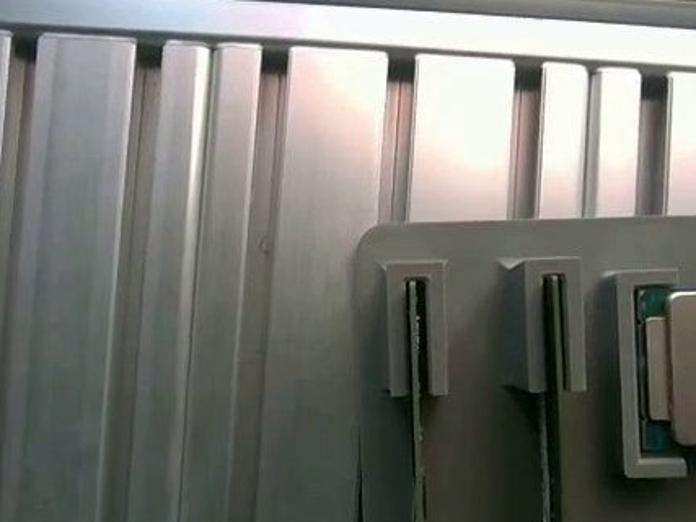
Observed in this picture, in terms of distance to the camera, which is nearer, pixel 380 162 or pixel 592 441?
pixel 592 441

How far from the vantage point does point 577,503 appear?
0.585 ft

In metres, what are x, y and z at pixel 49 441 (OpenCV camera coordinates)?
(-0.090, 0.054, 0.194)

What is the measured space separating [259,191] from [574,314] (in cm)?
10.0

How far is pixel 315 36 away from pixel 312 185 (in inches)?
1.86

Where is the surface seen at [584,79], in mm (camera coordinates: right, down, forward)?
(74, -57, 202)

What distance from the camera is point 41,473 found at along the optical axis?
192 millimetres

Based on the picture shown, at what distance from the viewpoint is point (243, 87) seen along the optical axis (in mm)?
207

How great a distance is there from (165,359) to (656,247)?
151 millimetres

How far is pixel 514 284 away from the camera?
0.18m

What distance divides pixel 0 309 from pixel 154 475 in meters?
0.07

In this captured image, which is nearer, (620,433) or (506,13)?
(620,433)

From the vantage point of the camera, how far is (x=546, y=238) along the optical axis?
0.623 feet

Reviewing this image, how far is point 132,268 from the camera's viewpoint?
0.657 feet

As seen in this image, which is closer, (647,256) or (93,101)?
(647,256)

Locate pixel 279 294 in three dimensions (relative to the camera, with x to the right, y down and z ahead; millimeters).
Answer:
(-21, 10, 197)

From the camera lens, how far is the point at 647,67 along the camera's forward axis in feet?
0.66

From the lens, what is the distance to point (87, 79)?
20.9 cm

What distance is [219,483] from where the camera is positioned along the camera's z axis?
190mm

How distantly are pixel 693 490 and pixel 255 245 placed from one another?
0.492 ft
